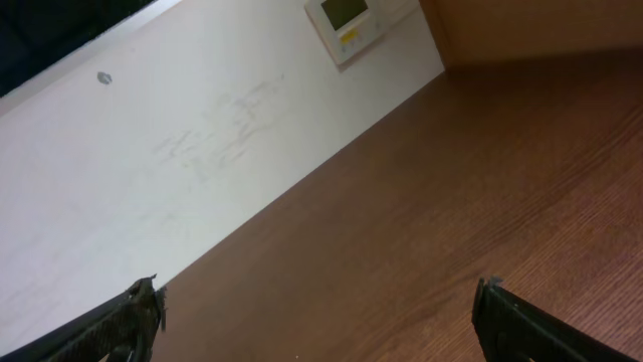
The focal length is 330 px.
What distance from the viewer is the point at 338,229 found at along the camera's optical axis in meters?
0.449

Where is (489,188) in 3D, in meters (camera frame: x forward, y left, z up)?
(0.356, -0.188, -0.009)

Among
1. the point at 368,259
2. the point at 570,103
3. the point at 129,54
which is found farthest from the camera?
the point at 129,54

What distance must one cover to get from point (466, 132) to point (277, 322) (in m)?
0.362

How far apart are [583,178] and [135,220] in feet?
2.056

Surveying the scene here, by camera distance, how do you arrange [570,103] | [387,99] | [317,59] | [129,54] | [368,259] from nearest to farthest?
[368,259], [570,103], [129,54], [317,59], [387,99]

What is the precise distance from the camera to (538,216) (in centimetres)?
29.6

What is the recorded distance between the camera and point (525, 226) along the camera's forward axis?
29.3cm

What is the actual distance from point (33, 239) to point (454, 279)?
0.620 m

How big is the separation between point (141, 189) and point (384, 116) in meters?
0.484

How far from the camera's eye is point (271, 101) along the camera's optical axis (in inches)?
23.47

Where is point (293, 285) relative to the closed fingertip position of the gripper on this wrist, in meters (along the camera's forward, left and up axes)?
(0.309, 0.030, -0.095)

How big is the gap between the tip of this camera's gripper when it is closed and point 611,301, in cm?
23.2

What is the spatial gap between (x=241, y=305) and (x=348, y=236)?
0.167m

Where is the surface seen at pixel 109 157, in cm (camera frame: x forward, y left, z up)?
(52.7, 34.1, 3.7)

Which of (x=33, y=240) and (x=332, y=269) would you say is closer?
(x=332, y=269)

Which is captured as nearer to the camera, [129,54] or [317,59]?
[129,54]

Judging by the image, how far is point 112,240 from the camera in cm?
55.6

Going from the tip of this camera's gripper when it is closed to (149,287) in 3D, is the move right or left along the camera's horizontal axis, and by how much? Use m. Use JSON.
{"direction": "left", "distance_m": 0.046}

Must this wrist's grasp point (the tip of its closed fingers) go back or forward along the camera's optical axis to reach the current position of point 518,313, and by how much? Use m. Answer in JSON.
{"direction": "back", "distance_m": 0.021}

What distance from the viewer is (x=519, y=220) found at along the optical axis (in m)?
0.302

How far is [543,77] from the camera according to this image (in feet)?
1.571

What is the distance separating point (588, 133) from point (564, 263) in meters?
0.178

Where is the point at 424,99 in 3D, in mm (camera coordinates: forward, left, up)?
(652, -212, 162)

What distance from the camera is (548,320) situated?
2.71 inches

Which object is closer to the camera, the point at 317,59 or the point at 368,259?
the point at 368,259

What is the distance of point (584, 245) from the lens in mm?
252
